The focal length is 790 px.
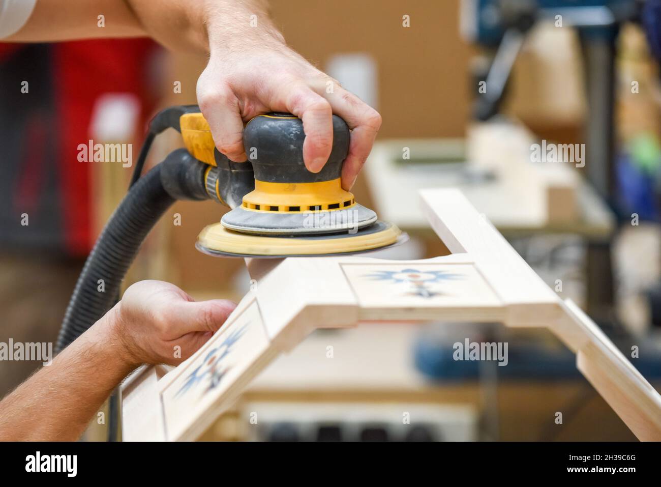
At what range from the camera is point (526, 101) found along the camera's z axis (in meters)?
2.87

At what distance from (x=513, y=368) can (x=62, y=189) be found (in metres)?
1.89

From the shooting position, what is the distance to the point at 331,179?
28.0 inches

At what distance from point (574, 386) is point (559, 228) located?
0.83m

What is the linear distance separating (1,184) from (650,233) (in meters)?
3.13

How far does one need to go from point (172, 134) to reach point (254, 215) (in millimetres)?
1542

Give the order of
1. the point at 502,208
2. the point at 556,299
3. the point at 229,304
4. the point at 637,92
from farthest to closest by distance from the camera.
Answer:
the point at 637,92
the point at 502,208
the point at 229,304
the point at 556,299

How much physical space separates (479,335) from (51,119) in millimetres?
1878

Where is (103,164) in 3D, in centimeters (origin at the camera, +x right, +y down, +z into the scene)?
(-57, -20, 198)

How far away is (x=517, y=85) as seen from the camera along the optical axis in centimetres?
282

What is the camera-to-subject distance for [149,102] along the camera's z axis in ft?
11.5

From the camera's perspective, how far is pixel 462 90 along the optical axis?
9.48 ft

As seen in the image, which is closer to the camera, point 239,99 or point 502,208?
point 239,99

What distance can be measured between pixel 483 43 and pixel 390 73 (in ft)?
1.27

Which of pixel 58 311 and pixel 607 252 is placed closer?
pixel 607 252

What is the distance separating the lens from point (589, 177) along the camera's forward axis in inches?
98.0

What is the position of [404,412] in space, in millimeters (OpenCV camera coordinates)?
(217, 493, 2285)

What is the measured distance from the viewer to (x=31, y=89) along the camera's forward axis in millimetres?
3068

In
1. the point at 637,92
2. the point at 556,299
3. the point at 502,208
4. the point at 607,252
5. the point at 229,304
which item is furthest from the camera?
the point at 637,92

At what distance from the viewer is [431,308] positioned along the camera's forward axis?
553 millimetres

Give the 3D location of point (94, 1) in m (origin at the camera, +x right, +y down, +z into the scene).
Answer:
(-0.31, -0.32, 1.03)
